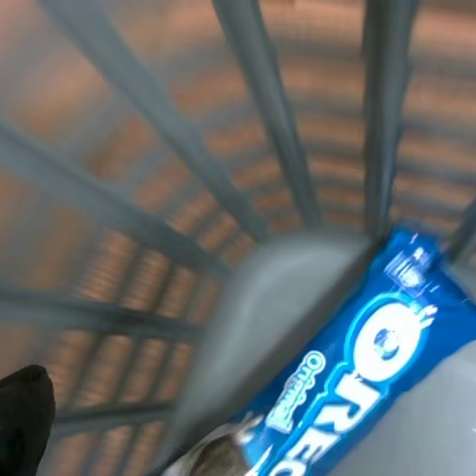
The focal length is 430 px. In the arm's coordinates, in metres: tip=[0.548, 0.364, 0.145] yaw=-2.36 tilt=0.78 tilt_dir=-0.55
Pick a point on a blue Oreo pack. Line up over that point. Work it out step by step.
Blue Oreo pack: pixel (369, 357)
Going straight down, the gripper lands at: (313, 382)
Error right in the picture ~ 0.021 m
Error up in the picture ~ 0.009 m
Picture right, in the arm's axes = (cos(yaw), sin(yaw)) = (cos(-2.36), sin(-2.36)) = (-0.710, -0.704)
Picture up, in the arm's axes = (-sin(yaw), cos(yaw)) = (0.704, -0.710)
Move = error right * picture right + error up * picture up = 0.021 * (-0.710, -0.704) + 0.009 * (0.704, -0.710) = (-0.009, -0.021) m
Target = tip + move = (0.548, 0.364) + (-0.009, -0.021) = (0.539, 0.343) m
Length of the move = sqrt((-0.009)**2 + (-0.021)**2) = 0.023 m
Lined up before moving (within 0.02 m)? 0.023 >= 0.02, so no
